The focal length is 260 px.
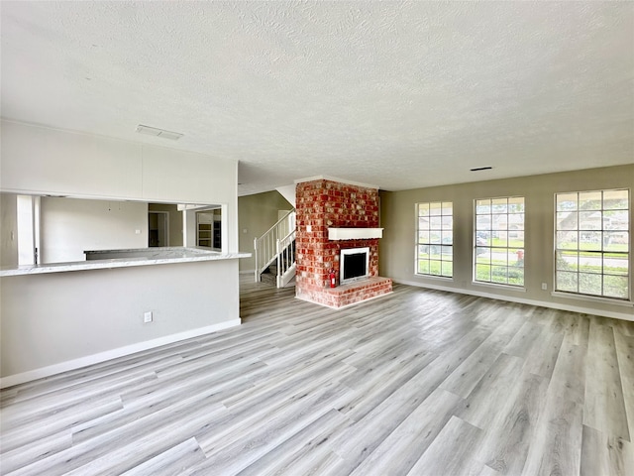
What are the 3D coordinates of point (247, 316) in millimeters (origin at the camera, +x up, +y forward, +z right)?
(-1311, 4367, -1163)

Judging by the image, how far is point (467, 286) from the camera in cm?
595

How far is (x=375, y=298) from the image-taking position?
5.48 metres

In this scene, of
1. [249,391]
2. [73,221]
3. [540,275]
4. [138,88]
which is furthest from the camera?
[73,221]

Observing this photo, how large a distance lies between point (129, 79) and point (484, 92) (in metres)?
2.56

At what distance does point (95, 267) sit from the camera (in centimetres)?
270

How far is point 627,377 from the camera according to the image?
2588mm

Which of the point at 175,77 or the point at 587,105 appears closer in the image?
the point at 175,77

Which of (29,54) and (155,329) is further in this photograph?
(155,329)

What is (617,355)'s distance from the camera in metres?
3.03

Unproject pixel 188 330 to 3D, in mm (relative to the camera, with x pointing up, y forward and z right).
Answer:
(-1236, 3500, -1712)

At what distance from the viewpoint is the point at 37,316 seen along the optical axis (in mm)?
2588

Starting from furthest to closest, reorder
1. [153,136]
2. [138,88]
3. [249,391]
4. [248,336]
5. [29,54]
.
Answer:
[248,336], [153,136], [249,391], [138,88], [29,54]

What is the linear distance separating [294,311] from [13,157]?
386 cm

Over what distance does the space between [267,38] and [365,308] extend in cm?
429

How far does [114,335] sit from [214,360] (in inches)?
46.8

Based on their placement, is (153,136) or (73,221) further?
(73,221)

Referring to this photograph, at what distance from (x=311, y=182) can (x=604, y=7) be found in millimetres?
4298

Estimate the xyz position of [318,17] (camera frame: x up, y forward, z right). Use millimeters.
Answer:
(1077, 1282, 7)

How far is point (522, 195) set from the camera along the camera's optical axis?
17.1ft

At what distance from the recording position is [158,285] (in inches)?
129

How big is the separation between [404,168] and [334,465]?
13.4 ft

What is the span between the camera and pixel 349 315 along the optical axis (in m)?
4.41
